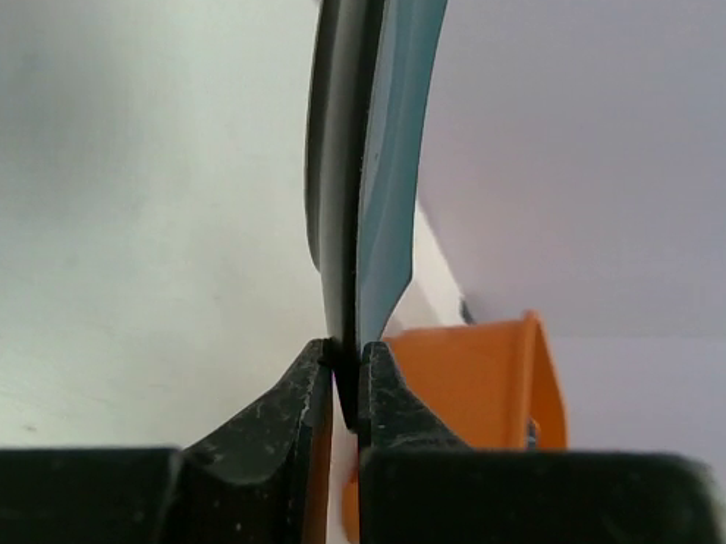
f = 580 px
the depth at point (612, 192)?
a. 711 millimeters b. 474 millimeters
a
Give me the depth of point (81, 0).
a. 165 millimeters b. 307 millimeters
b
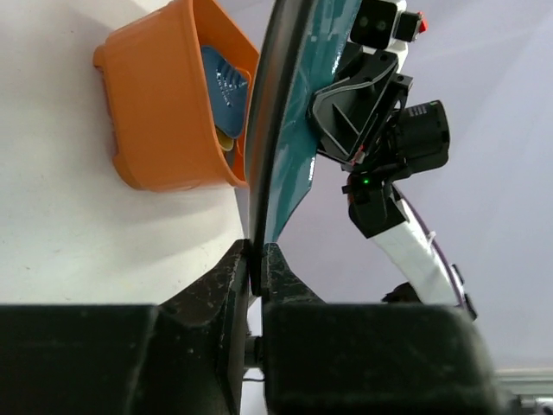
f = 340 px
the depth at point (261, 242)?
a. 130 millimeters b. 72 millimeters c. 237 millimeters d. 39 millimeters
a
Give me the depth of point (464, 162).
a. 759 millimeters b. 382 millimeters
a
